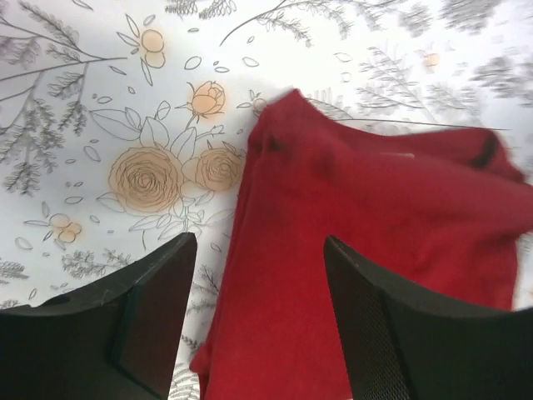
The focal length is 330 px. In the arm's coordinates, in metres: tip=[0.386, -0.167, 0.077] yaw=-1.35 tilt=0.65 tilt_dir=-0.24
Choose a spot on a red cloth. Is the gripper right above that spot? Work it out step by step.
Red cloth: pixel (435, 206)
Going straight down, the gripper lands at: (228, 206)
Offset right in the picture ≈ 0.144 m
Offset up in the picture ≈ -0.008 m
Picture right, in the arm's axes = (cos(yaw), sin(yaw)) = (cos(-1.35), sin(-1.35)) = (0.219, -0.976)
Picture up, in the arm's axes = (-sin(yaw), cos(yaw)) = (0.976, 0.219)
Move = offset right * picture right + offset up * picture up = 0.144 * (0.219, -0.976) + (-0.008) * (0.976, 0.219) = (0.024, -0.142) m
Goal = tip + move = (0.386, -0.167) + (0.024, -0.142) = (0.410, -0.309) m
Length of the move = sqrt(0.024^2 + (-0.142)^2) = 0.144 m
Lined up (within 0.02 m)? 0.144 >= 0.02, so no
